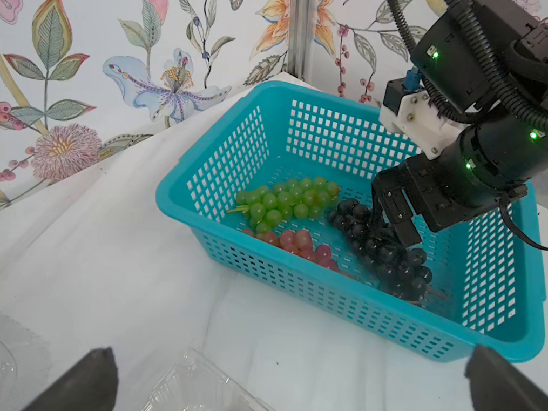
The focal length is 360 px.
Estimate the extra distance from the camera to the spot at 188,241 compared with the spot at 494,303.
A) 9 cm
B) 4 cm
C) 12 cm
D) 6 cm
C) 12 cm
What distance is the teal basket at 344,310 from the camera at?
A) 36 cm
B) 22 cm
A) 36 cm
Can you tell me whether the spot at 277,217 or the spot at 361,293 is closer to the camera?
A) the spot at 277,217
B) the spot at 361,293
B) the spot at 361,293
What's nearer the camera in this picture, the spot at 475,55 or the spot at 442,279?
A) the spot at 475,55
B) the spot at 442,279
A) the spot at 475,55
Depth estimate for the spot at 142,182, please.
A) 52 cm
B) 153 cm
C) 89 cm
A) 52 cm
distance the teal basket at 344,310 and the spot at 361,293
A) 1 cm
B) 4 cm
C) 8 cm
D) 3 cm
C) 8 cm
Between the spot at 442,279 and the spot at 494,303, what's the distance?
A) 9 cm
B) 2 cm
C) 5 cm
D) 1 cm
A) 9 cm
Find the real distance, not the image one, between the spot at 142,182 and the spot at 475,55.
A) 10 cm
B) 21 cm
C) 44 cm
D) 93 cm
C) 44 cm
